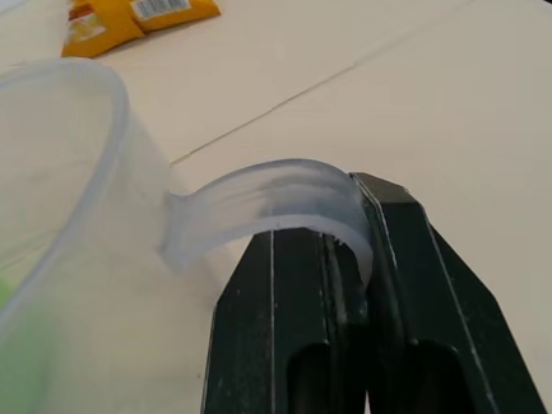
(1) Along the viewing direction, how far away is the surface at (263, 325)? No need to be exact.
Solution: about 6 cm
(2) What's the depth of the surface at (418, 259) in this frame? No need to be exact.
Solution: about 6 cm
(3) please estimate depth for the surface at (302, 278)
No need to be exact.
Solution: about 6 cm
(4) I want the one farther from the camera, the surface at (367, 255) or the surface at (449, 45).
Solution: the surface at (449, 45)
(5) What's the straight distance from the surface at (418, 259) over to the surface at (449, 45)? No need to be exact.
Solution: about 24 cm
